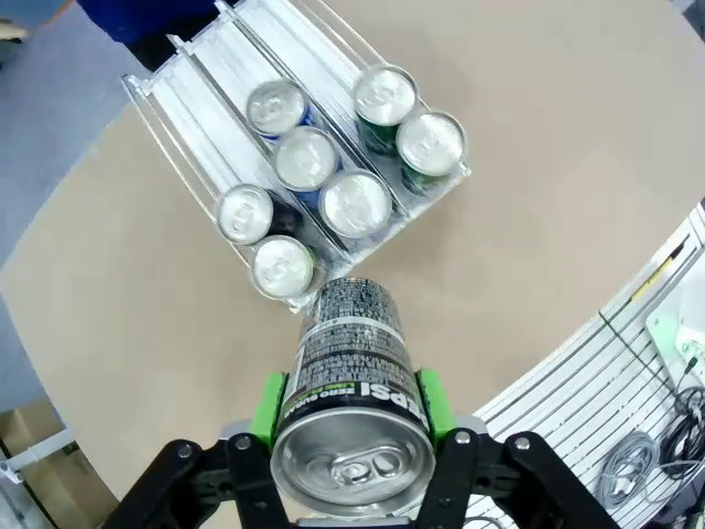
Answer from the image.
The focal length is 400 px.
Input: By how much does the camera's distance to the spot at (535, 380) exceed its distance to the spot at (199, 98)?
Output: ~9.7 centimetres
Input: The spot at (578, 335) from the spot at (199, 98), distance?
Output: ~63.5 centimetres
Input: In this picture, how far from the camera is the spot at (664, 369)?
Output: ~51.7 centimetres
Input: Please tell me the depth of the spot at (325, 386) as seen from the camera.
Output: ~11.2 centimetres
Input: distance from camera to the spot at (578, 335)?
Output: ~53.7 centimetres
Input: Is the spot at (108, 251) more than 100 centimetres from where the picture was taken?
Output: no
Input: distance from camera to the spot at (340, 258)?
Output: ~42.9 centimetres
